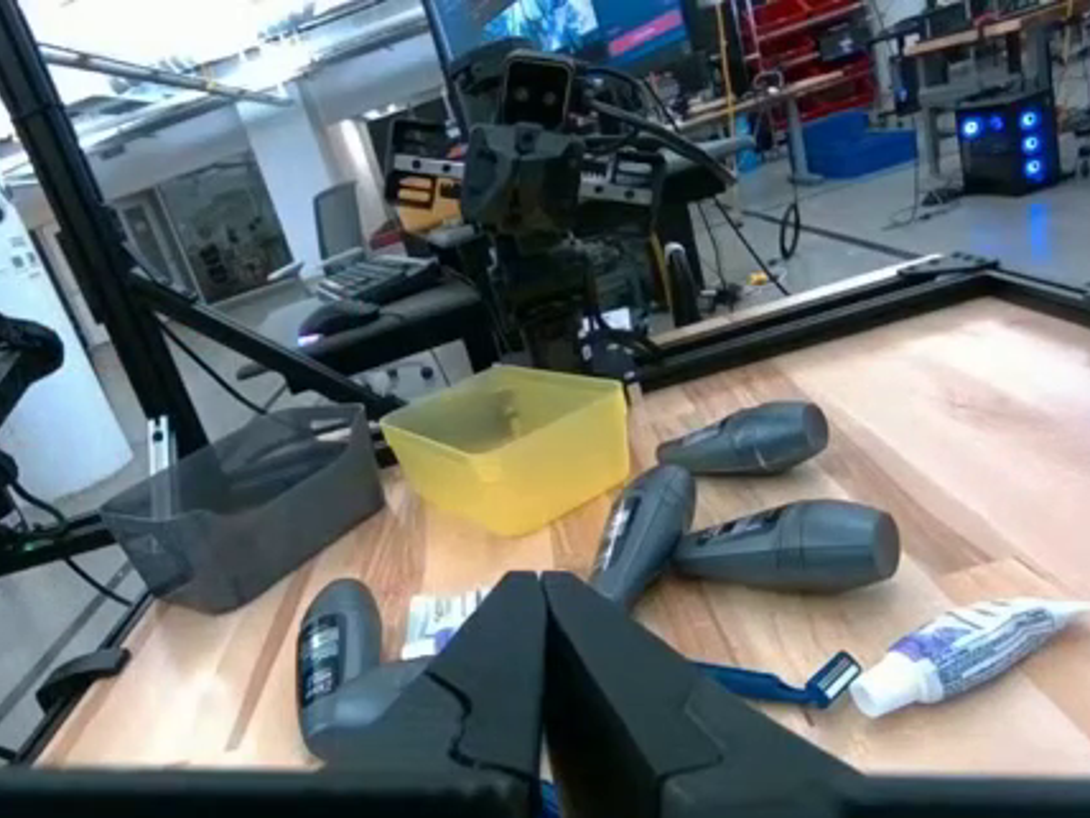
- the small white tube at (984, 635) width (real): 2.7 centimeters.
- camera-to-small white tube at (984, 635) distance: 31.8 centimeters.
